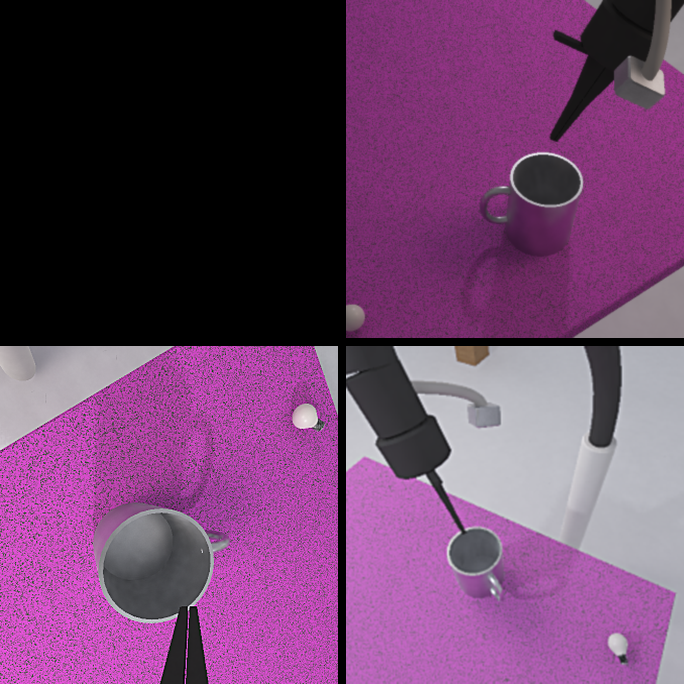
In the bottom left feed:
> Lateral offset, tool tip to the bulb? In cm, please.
14.2 centimetres right
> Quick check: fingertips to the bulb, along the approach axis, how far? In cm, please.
22.8 centimetres
